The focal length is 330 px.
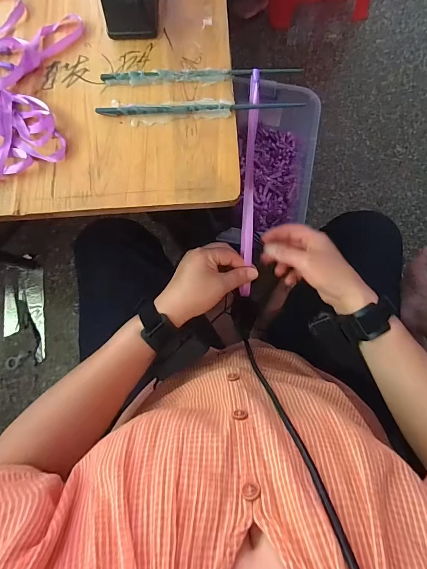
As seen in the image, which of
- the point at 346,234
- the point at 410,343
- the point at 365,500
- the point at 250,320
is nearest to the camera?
the point at 365,500

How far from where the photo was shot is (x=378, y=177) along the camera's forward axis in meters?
1.07

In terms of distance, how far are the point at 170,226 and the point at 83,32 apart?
429 mm

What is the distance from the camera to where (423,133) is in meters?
1.08

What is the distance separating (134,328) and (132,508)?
18.3 cm

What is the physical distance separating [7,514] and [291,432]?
8.24 inches

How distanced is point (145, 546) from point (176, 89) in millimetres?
404

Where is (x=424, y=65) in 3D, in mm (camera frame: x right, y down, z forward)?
(843, -876, 1118)

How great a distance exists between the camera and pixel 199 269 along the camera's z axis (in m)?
0.41

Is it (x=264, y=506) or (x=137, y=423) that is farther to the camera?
(x=137, y=423)

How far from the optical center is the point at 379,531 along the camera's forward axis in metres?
0.22

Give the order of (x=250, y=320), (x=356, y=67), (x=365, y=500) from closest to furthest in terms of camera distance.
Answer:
(x=365, y=500) → (x=250, y=320) → (x=356, y=67)

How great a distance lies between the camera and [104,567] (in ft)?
0.73

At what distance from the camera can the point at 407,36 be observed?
1.14 m

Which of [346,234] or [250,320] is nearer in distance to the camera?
[346,234]

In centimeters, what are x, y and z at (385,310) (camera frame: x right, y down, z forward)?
(20.4, 2.5, 38.8)

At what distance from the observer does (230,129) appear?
0.35m

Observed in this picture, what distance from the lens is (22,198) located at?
351mm

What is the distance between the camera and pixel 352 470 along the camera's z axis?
26.3 cm

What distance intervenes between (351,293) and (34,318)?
1026mm

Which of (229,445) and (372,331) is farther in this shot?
(372,331)

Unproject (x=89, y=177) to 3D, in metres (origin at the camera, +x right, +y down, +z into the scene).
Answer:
(-0.134, -0.121, 0.348)

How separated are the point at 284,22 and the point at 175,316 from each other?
133.3 centimetres
